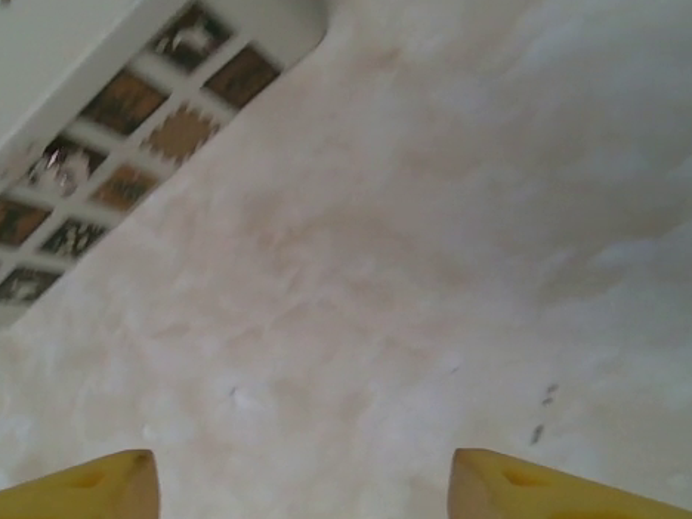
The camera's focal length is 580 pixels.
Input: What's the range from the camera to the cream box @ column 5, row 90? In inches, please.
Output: 7.9
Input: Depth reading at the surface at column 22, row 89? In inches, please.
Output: 7.7
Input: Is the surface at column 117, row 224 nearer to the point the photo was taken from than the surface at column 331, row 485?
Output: No
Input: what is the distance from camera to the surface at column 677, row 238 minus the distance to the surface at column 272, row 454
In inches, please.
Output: -1.6
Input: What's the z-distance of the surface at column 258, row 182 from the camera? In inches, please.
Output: 10.0
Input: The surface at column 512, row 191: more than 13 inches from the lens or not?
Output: No
